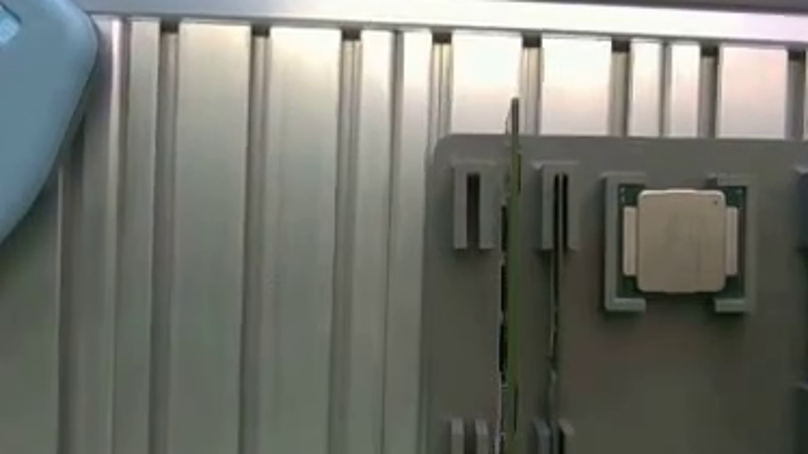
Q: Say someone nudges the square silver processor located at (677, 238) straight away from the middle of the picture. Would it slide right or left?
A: right
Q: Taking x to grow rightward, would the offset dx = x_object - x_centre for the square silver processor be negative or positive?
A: positive
